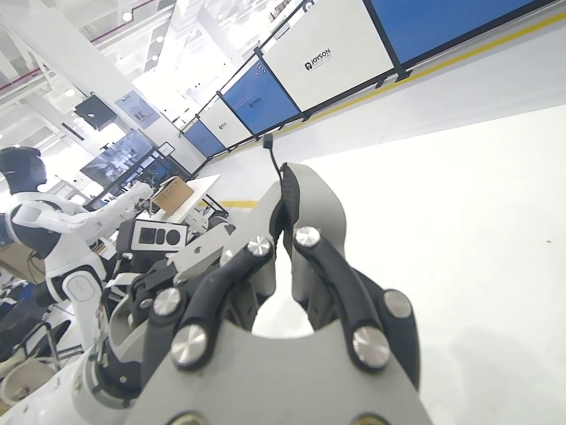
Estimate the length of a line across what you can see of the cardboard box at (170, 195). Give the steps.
Actual size ≈ 23.2 cm
Edge pixels: (159, 207), (184, 182)
Size in the image = √((184 − 159)² + (207 − 182)²) = 35 px
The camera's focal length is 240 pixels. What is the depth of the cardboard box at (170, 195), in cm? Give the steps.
Depth = focal length × actual size ÷ size in the image = 240 × 23.2 ÷ 35 = 159.1 cm
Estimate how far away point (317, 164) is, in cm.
67.7
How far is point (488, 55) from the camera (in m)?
1.61
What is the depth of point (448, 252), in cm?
27.8
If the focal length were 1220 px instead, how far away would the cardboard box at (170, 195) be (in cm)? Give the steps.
Depth = focal length × actual size ÷ size in the image = 1220 × 23.2 ÷ 35 = 808.7 cm
